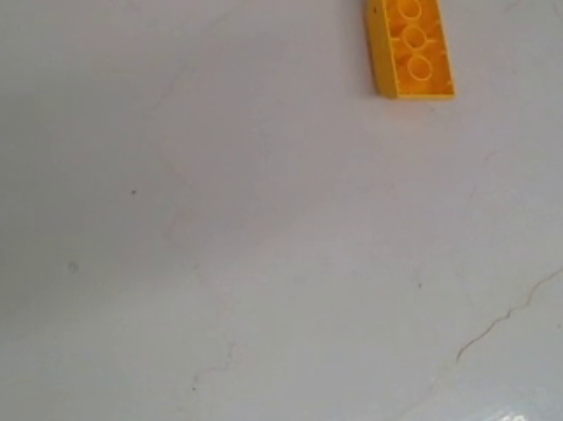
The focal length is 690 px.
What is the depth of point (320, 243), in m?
0.31
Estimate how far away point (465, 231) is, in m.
0.34
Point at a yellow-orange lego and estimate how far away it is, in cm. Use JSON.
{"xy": [404, 14], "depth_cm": 33.5}
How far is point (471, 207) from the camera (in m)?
0.34
